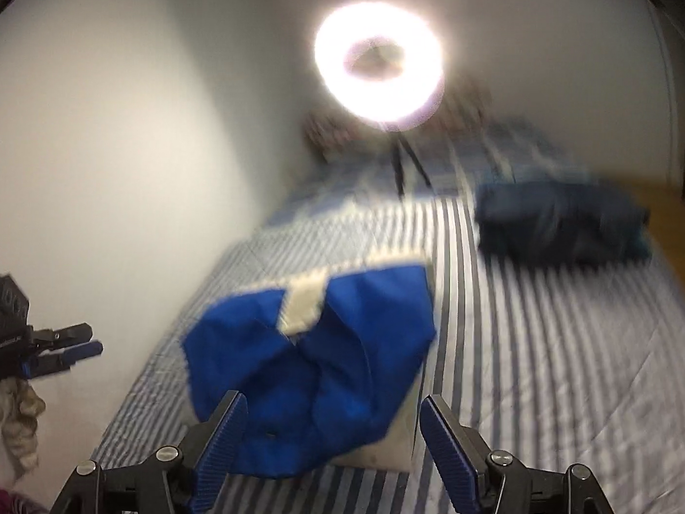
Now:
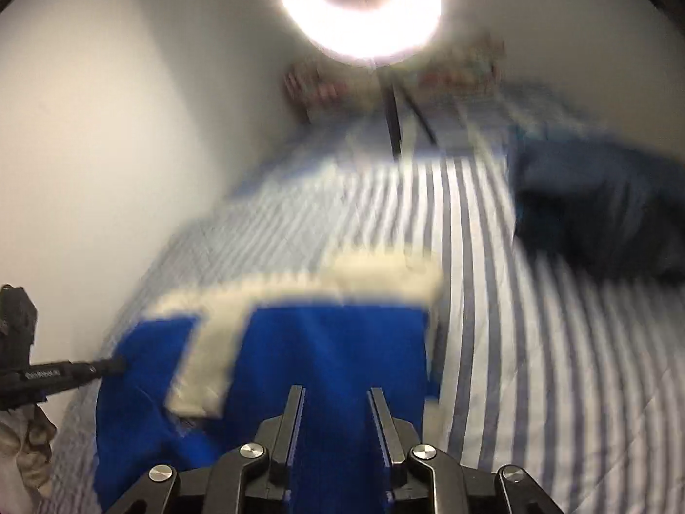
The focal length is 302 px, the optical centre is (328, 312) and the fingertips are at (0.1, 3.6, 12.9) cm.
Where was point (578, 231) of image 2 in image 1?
[514, 241]
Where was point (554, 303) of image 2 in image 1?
[500, 285]
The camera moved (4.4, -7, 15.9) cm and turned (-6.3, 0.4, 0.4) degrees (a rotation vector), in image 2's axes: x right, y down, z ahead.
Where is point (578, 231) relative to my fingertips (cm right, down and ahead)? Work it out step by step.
In image 1: (514, 241)
Lens distortion: too large to triangulate
Depth by eye ~ 18.7 cm
Right of the camera ~ 21.8 cm
Down from the camera ~ -7.1 cm
From the fingertips = (right, down, depth) - fingertips = (21.8, -7.1, 18.7) - (0.1, 3.6, 12.9) = (21.7, -10.7, 5.8) cm
Between the fingers? no
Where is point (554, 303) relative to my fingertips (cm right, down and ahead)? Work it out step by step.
In image 1: (500, 285)
Lens distortion: too large to triangulate
Depth by eye ~ 19.4 cm
Right of the camera ~ 18.3 cm
Down from the camera ~ -0.8 cm
From the fingertips = (right, down, depth) - fingertips = (18.3, -0.8, 19.4) - (0.1, 3.6, 12.9) = (18.2, -4.4, 6.5) cm
Between the fingers? no
